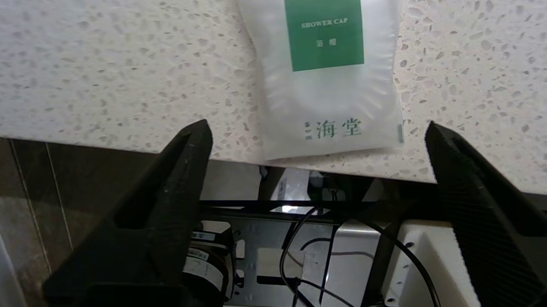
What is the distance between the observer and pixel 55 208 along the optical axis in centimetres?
60.8

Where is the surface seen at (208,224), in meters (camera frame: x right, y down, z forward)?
(-0.073, 0.080, 0.374)

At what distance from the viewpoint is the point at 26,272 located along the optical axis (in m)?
0.628

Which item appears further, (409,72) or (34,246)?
(34,246)

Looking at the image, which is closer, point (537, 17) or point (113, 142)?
point (537, 17)

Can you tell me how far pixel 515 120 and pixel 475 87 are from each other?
3.0 cm

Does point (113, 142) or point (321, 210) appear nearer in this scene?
point (113, 142)

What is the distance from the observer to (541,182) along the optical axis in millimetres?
172

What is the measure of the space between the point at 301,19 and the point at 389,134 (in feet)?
0.213

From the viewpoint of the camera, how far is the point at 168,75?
6.15 inches

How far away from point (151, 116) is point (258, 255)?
0.270 meters

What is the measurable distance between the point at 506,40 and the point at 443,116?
0.137 feet

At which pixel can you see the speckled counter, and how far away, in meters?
(94, 54), 0.153 meters

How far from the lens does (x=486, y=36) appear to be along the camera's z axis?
0.138 metres

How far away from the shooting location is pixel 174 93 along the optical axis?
160mm

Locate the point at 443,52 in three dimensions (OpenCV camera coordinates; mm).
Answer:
(76, -45, 143)

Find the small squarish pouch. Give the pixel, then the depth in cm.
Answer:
(328, 64), 13.3 cm

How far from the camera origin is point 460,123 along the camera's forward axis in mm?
158

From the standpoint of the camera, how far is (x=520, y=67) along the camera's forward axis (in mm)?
144
